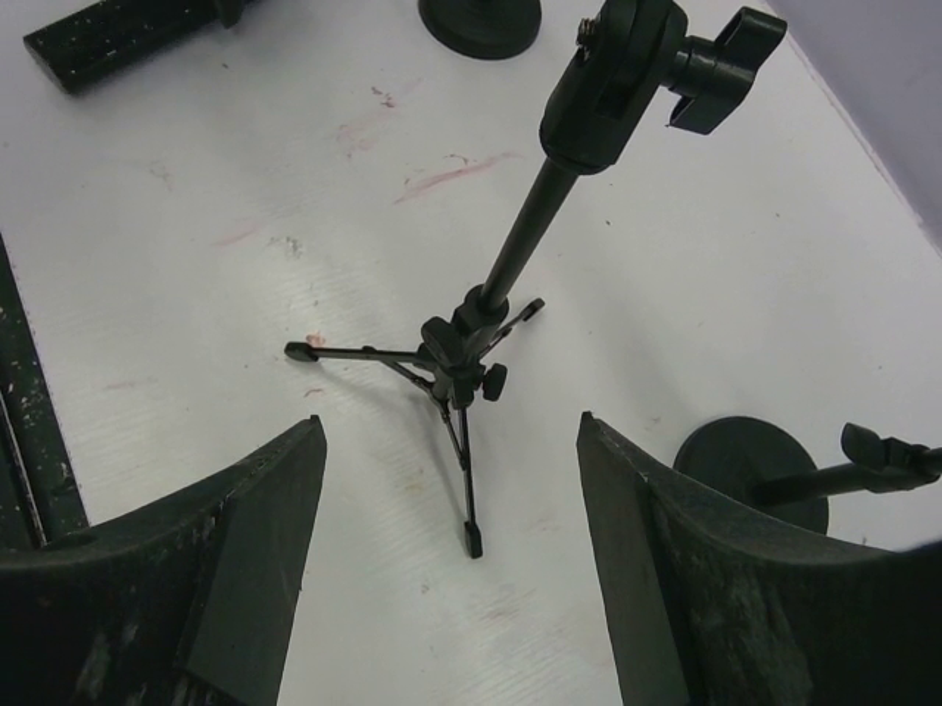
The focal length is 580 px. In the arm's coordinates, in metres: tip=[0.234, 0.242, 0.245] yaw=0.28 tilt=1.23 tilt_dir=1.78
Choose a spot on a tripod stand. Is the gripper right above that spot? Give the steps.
Tripod stand: pixel (636, 50)
Going straight down, the gripper lands at: (391, 513)
Offset right in the image ≈ 0.029 m
Offset up in the image ≈ 0.070 m
Image right, in the arm's axes = (cos(yaw), sin(yaw)) = (cos(0.28), sin(0.28)) = (0.961, 0.276)
Image up, in the arm's axes = (-sin(yaw), cos(yaw)) = (-0.276, 0.961)
Move = offset right · image right + offset up · image up = 0.029 · (0.961, 0.276) + 0.070 · (-0.276, 0.961) = (0.009, 0.075) m
Target = tip + move = (0.234, 0.242) + (0.009, 0.075) = (0.243, 0.317) m
Length of the move = √(0.009² + 0.075²) = 0.076 m
Lined up (within 0.02 m)? 0.076 ≥ 0.02, so no
